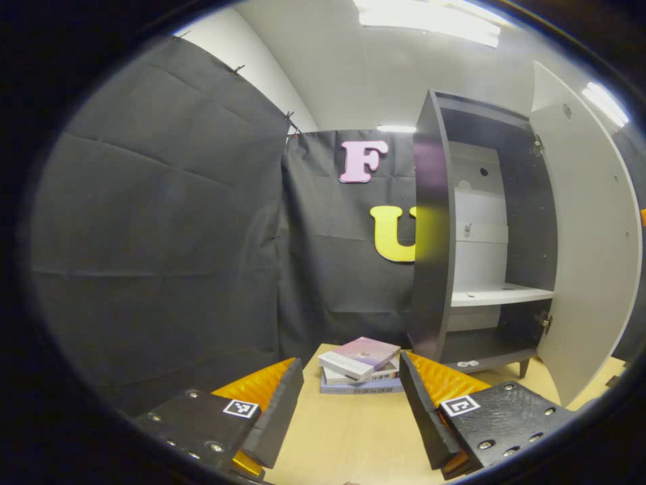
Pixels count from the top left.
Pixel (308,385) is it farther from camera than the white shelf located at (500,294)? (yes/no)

yes

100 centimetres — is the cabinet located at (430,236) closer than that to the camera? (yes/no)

yes

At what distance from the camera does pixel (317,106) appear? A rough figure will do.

Around 253 centimetres.

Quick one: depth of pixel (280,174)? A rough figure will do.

Close to 121 centimetres.

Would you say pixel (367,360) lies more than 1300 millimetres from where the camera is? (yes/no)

no

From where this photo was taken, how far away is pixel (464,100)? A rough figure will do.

The depth is 41 centimetres.

